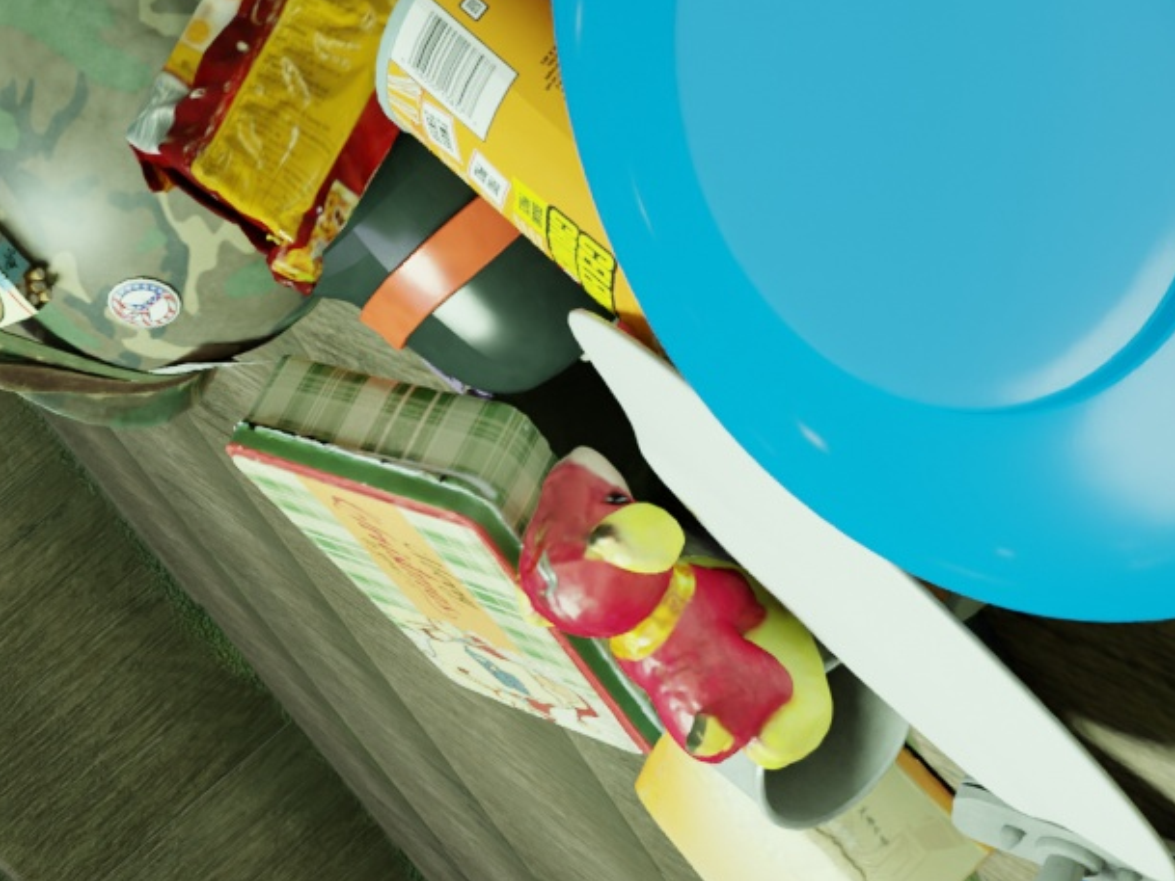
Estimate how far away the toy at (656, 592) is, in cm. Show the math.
Endpoints: (537, 503), (818, 748)
Physical size ≈ 12.8 cm
Size in pixels = √((818 - 537)² + (748 - 503)²) = 373 px
Focal length ≈ 1770 px
Depth = focal length · physical size / size in pixels = 1770 · 12.8 / 373 = 60.7 cm
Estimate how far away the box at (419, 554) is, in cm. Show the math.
Endpoints: (283, 358), (659, 733)
Physical size ≈ 20.6 cm
Size in pixels = √((659 - 283)² + (733 - 358)²) = 531 px
Depth = focal length · physical size / size in pixels = 1770 · 20.6 / 531 = 68.7 cm
